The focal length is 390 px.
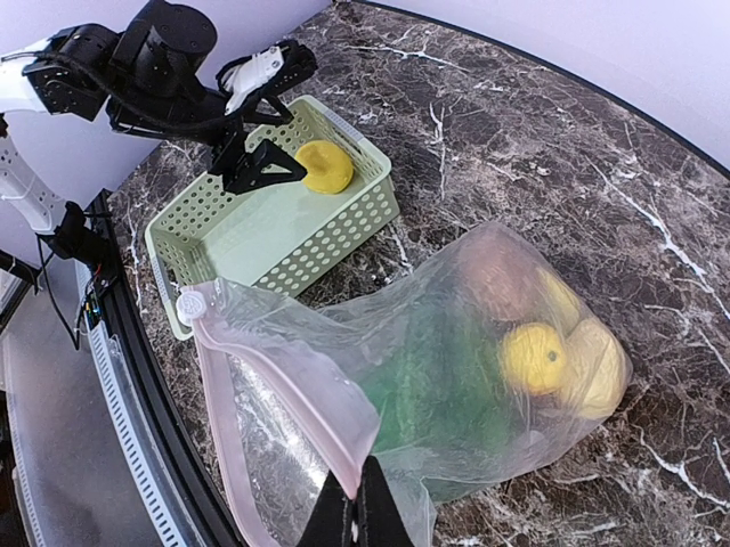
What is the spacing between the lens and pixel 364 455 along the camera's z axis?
8.7cm

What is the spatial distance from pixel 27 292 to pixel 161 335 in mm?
587

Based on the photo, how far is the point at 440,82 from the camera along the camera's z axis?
20.58 inches

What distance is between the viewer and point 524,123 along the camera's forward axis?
0.445 m

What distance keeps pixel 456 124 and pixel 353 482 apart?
48.9 cm

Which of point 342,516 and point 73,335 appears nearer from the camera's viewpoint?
point 342,516

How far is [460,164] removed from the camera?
45.4 cm

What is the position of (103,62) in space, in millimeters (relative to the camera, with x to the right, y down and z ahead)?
(-211, -178, 247)

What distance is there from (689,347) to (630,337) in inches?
2.73

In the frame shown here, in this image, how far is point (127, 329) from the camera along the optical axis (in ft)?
1.777

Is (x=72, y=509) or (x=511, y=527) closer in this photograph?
(x=511, y=527)

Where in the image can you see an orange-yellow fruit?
(535,357)

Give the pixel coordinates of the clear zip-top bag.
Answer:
[456,343]

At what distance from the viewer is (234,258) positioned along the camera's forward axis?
1.688 ft

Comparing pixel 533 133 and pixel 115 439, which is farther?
pixel 115 439

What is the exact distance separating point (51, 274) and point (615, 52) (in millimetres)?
1138

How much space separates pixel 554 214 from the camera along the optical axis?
15.18 inches

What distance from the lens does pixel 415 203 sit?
0.453 metres

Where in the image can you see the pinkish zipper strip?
(291,393)

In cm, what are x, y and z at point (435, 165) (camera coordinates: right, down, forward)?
(10.0, -13.4, 46.5)
